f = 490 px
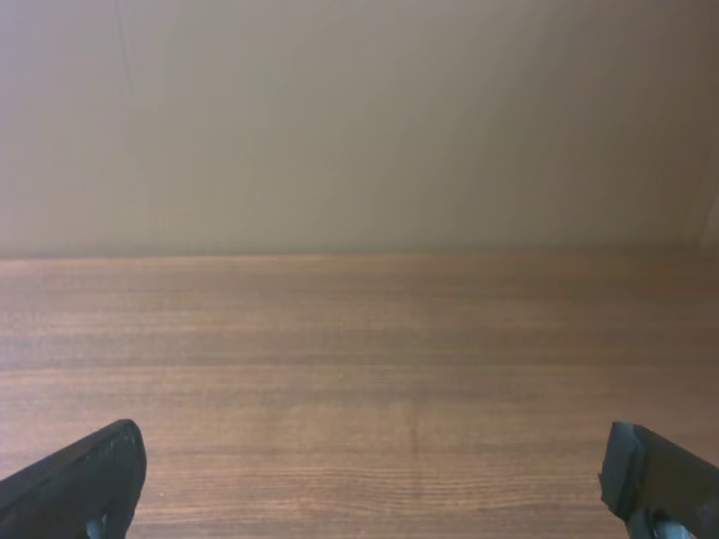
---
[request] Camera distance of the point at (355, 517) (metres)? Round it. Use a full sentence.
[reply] The distance between the lens and the point at (355, 517) is 0.29 m.
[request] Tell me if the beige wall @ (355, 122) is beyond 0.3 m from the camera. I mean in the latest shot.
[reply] Yes
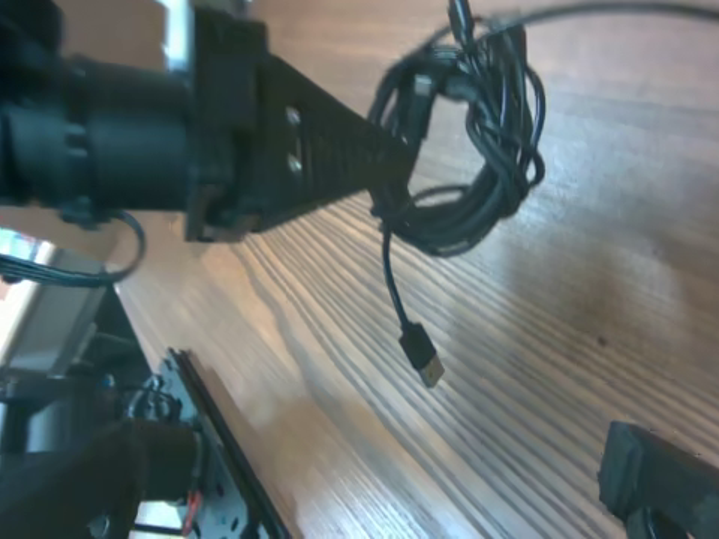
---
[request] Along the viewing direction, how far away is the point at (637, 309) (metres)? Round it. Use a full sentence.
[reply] As far as I can tell, the point at (637, 309) is 0.23 m from the camera.
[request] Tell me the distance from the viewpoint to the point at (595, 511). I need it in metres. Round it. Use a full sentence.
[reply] Along the camera's viewing axis, the point at (595, 511) is 0.21 m out.
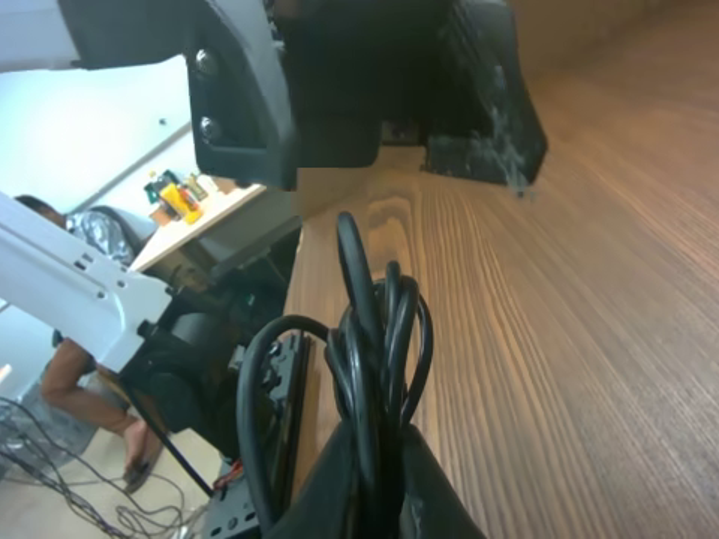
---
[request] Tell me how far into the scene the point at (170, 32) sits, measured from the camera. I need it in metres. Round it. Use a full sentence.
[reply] The camera sees the point at (170, 32) at a depth of 0.22 m.
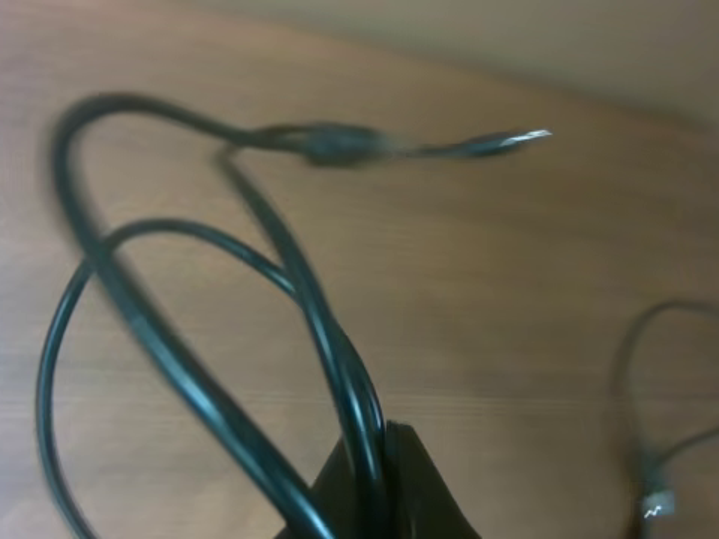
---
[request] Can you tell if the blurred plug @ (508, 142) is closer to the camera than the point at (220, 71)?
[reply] No
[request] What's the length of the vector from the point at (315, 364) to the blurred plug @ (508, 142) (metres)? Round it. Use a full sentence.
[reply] Between the point at (315, 364) and the blurred plug @ (508, 142), the distance is 0.23 m.
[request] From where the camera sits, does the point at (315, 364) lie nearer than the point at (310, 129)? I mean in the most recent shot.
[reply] Yes
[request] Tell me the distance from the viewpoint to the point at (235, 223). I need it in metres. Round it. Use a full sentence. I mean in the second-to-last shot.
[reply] The point at (235, 223) is at a depth of 2.52 m.
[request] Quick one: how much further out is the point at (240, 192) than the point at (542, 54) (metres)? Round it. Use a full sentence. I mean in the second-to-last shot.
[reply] Along the optical axis, the point at (240, 192) is offset behind the point at (542, 54) by 1.37 m.
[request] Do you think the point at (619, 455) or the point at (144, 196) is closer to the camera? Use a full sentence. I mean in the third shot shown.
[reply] Comparing how far the point at (619, 455) and the point at (144, 196) are from the camera, the nearer is the point at (619, 455).
